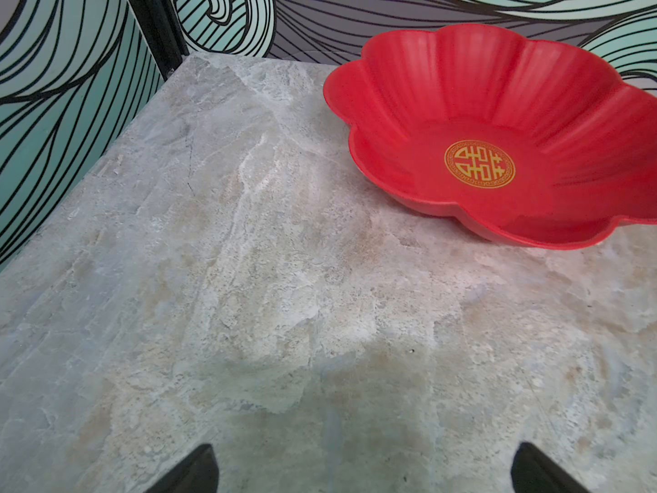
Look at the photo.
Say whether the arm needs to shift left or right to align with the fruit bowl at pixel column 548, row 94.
right
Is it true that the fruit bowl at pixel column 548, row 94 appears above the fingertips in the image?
yes
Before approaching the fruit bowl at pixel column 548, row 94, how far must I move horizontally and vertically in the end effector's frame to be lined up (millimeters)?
right: 174 millimeters and up: 104 millimeters
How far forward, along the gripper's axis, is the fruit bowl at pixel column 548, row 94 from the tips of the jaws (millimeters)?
260 millimeters
